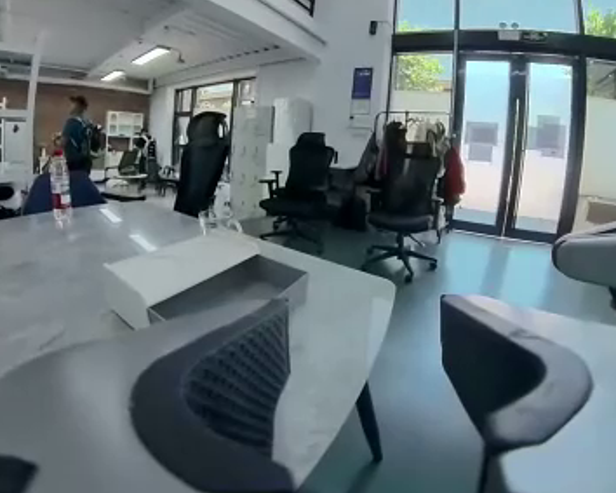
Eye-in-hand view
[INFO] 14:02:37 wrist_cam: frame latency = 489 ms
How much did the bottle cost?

I can't tell the bottle's price from a photo.

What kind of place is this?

An office-like room

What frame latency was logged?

489 ms

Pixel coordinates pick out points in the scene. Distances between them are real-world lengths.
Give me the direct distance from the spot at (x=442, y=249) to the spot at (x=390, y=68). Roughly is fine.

roughly 2.5 m

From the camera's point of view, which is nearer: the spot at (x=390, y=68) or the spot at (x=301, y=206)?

the spot at (x=301, y=206)

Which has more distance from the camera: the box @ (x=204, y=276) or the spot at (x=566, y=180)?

the spot at (x=566, y=180)

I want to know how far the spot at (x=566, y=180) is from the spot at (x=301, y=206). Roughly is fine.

roughly 3.2 m

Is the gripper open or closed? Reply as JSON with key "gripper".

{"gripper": "open"}

